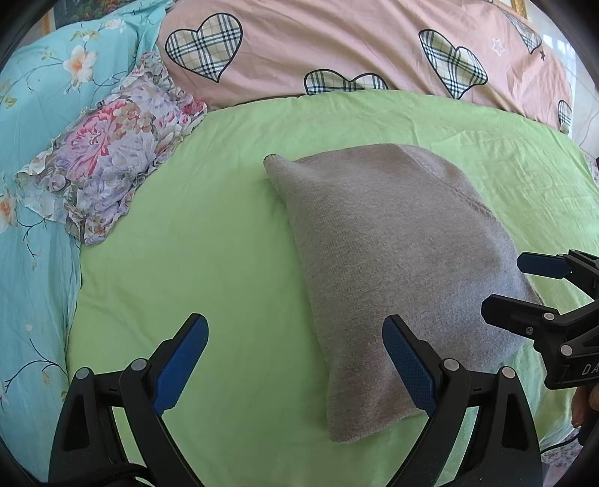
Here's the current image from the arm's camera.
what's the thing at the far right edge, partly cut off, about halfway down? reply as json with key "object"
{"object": "black gripper with dark blue pads"}
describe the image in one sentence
A grey-brown piece of knitted fabric lies on a green sheet, with pink heart-patterned, light blue floral and frilly floral fabrics around it and black gripper jaws with blue pads in the foreground.
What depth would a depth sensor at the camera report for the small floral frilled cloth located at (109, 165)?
roughly 295 mm
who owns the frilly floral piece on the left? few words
can't tell from the photo
